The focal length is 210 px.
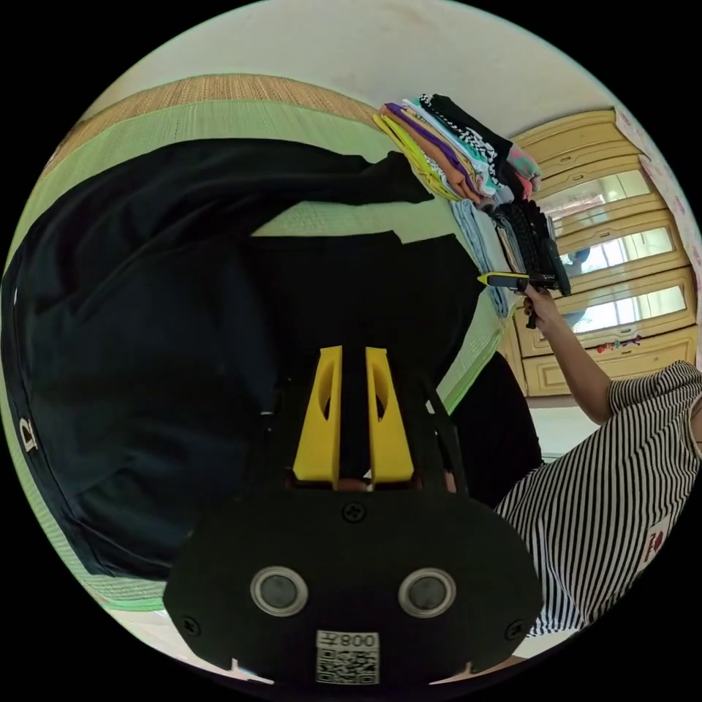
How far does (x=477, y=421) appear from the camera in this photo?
1.491 ft

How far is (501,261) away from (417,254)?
66.7 cm

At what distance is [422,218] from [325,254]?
371 mm

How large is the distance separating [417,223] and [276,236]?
384mm

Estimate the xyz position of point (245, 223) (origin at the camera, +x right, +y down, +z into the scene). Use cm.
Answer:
(-14.9, -18.5, 22.6)

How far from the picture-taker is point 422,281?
1.297 feet

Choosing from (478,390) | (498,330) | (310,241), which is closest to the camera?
(310,241)

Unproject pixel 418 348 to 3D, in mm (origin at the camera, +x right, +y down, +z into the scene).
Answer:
(116, -15, 352)

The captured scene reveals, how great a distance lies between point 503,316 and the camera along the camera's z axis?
25.53 inches

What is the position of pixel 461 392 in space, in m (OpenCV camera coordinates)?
(0.244, 0.080, 0.424)

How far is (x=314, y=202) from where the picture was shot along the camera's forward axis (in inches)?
11.30

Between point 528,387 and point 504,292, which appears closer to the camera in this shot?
point 504,292

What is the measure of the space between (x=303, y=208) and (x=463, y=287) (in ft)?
1.475

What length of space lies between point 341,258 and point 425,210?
1.364ft

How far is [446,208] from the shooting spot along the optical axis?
23.82 inches

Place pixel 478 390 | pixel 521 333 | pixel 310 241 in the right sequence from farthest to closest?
pixel 521 333, pixel 478 390, pixel 310 241

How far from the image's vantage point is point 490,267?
0.623m

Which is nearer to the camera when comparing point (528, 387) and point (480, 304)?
point (480, 304)

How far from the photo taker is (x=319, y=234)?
0.286 meters

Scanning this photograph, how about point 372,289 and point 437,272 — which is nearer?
point 372,289

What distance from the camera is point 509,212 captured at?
812mm

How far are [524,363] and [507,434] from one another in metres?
1.728

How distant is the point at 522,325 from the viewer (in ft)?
4.908
